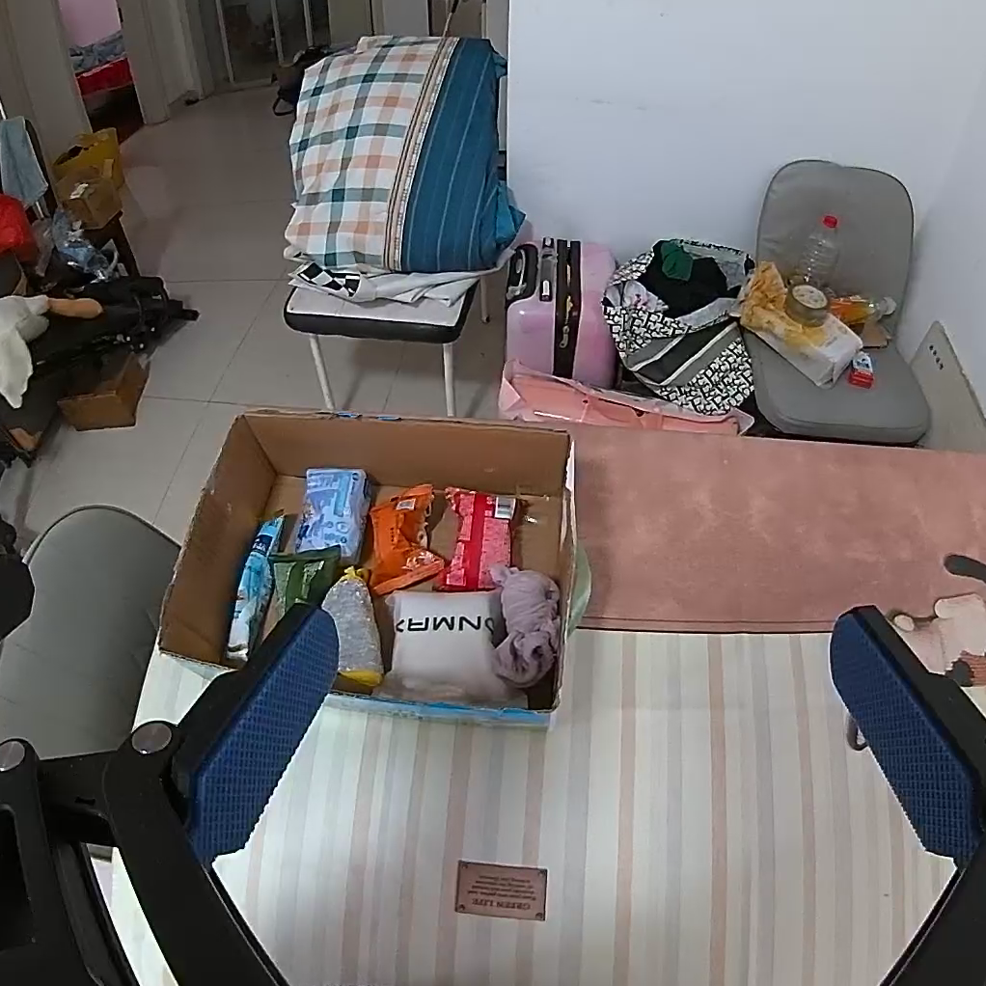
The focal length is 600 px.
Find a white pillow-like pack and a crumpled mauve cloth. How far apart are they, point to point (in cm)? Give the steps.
White pillow-like pack: at (443, 643), depth ~ 43.2 cm
Crumpled mauve cloth: at (530, 619), depth ~ 43.1 cm
Offset in the image plane ~ 7.1 cm
Depth offset = 43.2 - 43.1 = 0.1 cm
Distance = sqrt(offset in the image plane**2 + depth offset**2) = sqrt(7.1**2 + 0.1**2) = 7.1 cm
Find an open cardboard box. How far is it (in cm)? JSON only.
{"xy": [202, 557], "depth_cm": 43.4}
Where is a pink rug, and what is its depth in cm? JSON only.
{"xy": [829, 528], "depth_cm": 59.1}
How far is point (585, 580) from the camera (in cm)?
52.8
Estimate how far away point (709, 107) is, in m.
1.001
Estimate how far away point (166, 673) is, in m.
0.432
